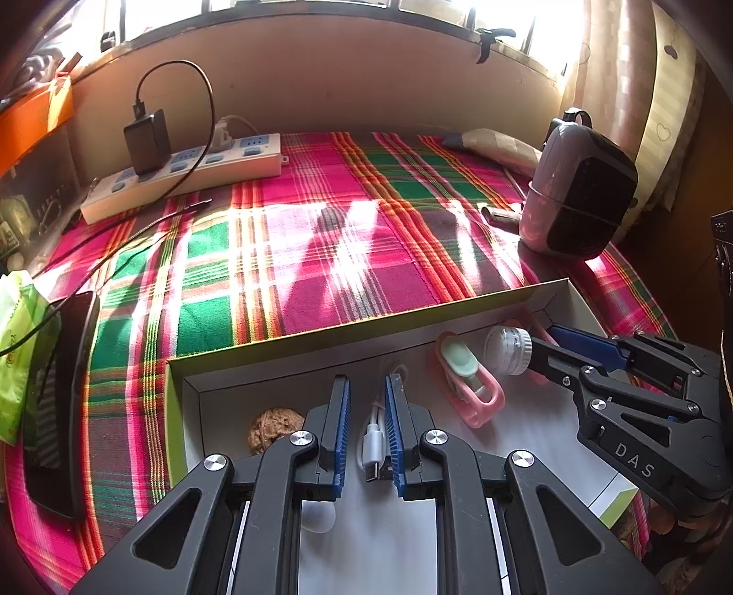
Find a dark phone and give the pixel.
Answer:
[60, 398]

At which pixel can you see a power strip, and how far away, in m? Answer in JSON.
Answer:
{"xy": [188, 186], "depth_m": 0.225}

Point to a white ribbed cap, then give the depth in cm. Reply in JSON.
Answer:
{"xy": [509, 350], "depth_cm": 13.4}

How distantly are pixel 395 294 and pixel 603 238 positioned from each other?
0.224 m

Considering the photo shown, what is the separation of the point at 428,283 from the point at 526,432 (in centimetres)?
11.5

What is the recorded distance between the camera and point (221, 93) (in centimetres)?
27.4

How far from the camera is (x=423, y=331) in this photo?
142mm

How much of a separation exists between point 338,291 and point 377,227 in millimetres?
73

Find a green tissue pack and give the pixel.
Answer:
(13, 389)

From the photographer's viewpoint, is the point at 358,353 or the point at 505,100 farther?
the point at 505,100

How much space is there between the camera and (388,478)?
107 mm

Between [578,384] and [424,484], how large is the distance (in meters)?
0.093

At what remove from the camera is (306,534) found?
0.092 meters

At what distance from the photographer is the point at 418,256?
0.203m

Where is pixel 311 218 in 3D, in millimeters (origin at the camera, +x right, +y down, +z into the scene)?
(-43, -74, 215)

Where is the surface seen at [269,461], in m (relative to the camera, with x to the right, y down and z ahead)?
(-0.027, 0.041, 0.067)

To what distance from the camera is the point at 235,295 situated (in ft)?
0.534

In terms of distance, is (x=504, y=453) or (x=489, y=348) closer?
(x=504, y=453)

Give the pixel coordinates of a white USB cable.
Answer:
(374, 440)

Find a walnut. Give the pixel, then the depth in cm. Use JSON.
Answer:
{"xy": [275, 430], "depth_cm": 9.9}

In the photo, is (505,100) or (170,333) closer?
(170,333)

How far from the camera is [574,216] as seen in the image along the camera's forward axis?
18.2cm

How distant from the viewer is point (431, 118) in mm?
397
